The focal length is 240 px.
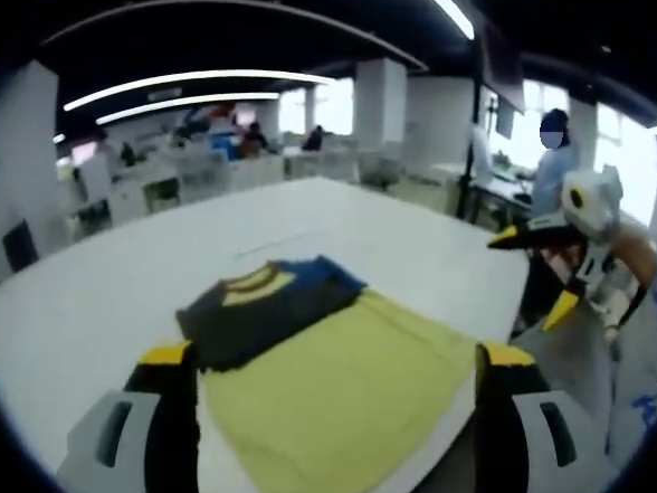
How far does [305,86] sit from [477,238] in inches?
242.00

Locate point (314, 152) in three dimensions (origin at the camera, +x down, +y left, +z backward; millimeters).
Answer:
(-1130, 172, -2710)

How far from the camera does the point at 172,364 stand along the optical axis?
0.07 metres

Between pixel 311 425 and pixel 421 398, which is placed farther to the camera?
pixel 421 398

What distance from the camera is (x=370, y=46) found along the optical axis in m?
3.08

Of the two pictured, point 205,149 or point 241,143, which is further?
point 241,143

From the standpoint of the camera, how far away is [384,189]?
12.081 ft

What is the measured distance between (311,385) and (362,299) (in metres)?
0.20

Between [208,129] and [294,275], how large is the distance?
5.93 m

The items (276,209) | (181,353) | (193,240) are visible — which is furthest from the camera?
(276,209)

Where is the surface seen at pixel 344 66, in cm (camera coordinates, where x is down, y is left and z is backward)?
(-389.3, -32.5, -406.2)

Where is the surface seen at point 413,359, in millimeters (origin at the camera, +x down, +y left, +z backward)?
(164, -123, -302)

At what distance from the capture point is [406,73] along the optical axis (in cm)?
367.5

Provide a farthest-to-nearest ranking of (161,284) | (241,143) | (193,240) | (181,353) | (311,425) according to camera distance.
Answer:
(241,143)
(193,240)
(161,284)
(311,425)
(181,353)

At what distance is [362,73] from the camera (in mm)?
3713

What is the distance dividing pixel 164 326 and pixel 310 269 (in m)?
0.32

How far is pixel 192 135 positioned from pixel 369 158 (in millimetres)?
4330

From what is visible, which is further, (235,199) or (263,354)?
(235,199)

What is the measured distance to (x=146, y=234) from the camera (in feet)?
2.17

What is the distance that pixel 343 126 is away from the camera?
483.1 centimetres

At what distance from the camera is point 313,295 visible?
1.402 feet

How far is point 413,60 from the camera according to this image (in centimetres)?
327.2

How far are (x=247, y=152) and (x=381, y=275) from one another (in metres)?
2.38
